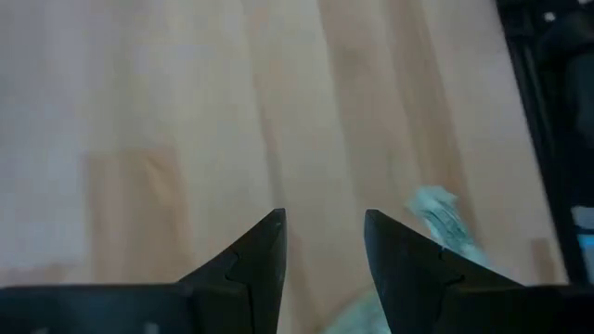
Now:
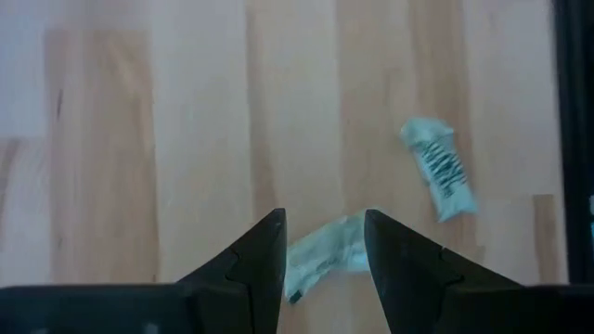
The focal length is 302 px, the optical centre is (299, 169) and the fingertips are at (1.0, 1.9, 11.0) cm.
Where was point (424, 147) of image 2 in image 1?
[431, 212]
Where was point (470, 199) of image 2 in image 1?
[479, 255]
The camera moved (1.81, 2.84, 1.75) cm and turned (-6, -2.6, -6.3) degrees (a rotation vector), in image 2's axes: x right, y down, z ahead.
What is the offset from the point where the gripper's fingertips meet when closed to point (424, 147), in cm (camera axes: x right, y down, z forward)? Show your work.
Match in image 1: (431, 212)
Lens distortion: small
Corrected for the turn = (431, 212) rotated by (6, 2.6, 6.3) degrees = (442, 196)
Disparity in y = 196 - 147 = 49 px
Pixels from centre = 196 - 169 = 27 px
Depth = (focal length · move down - pixels from centre · move ahead) / disparity = (302 · 2.84 - 27 · 1.75) / 49 = (857.68 - 47.25) / 49 = 810.43 / 49 = 16.5 cm
Right of the camera = (x - centre x) · depth / focal length = (424 - 299) · 16.5 / 302 = 6.8 cm
Down from the camera = (y - centre y) · depth / focal length = (147 - 169) · 16.5 / 302 = -1.2 cm
From the fingertips = (right, down, depth) - fingertips = (6.8, -1.2, 16.5) - (1.0, 1.9, 11.0) = (5.8, -3.1, 5.5) cm
If I closed now, would that point be between the fingertips? no
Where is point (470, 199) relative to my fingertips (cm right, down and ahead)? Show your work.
Match in image 1: (479, 255)
Lens distortion: small
Corrected for the turn = (479, 255) rotated by (6, 2.6, 6.3) degrees = (484, 243)
Disparity in y = 243 - 199 = 44 px
Pixels from centre = 243 - 169 = 74 px
Depth = (focal length · move down - pixels from centre · move ahead) / disparity = (302 · 2.84 - 74 · 1.75) / 44 = (857.68 - 129.5) / 44 = 728.18 / 44 = 16.5 cm
Right of the camera = (x - centre x) · depth / focal length = (470 - 299) · 16.5 / 302 = 9.3 cm
Down from the camera = (y - centre y) · depth / focal length = (199 - 169) · 16.5 / 302 = 1.6 cm
From the fingertips = (right, down, depth) - fingertips = (9.3, 1.6, 16.5) - (1.0, 1.9, 11.0) = (8.3, -0.3, 5.5) cm
If I closed now, would that point be between the fingertips? no
